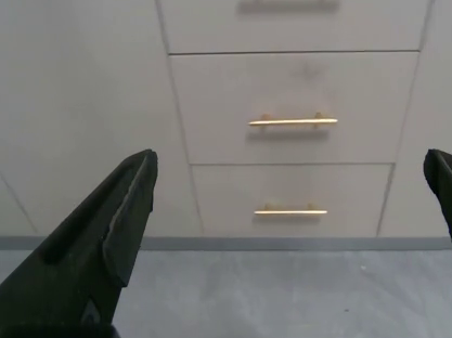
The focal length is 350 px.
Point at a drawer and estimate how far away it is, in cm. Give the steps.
Location: (227, 16)
Edge pixels: (162, 13), (425, 13)
Apparent size = 425 - 162 = 263 px
Real size ≈ 40.5 cm
Distance from the camera = focal length · real size / apparent size = 350 · 40.5 / 263 = 53.9 cm
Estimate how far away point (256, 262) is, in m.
0.852
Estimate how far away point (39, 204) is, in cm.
83.9
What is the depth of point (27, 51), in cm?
58.7
